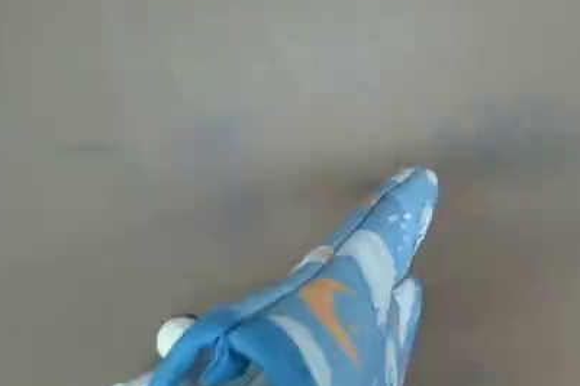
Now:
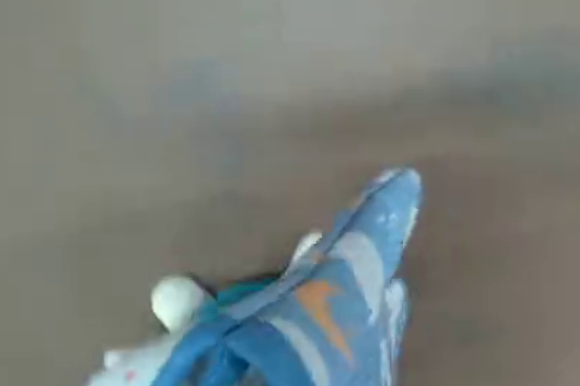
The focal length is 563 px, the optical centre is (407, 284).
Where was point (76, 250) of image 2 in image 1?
[86, 292]
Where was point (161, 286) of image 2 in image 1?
[164, 327]
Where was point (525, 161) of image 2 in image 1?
[511, 212]
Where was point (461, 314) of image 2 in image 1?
[452, 356]
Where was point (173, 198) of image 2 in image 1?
[181, 243]
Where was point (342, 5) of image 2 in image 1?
[344, 71]
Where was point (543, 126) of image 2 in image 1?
[526, 180]
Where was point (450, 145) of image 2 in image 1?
[441, 197]
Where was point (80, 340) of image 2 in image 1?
[84, 379]
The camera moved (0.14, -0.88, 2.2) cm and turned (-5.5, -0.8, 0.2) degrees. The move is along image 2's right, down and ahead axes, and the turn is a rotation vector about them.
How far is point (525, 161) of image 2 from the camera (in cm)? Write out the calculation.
Same point in image 1: (511, 212)
Lens distortion: small
Corrected for the turn = (511, 212) rotated by (5.5, 0.8, -0.2) degrees = (521, 156)
Disparity in y = 156 - 161 = -5 px, too small to triangulate
Depth ≈ 38.8 cm
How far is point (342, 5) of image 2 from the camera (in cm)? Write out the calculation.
Same point in image 1: (344, 71)
Lens distortion: small
Corrected for the turn = (344, 71) rotated by (5.5, 0.8, -0.2) degrees = (349, 7)
Disparity in x = 349 - 342 = 7 px, too small to triangulate
Depth ≈ 34.0 cm
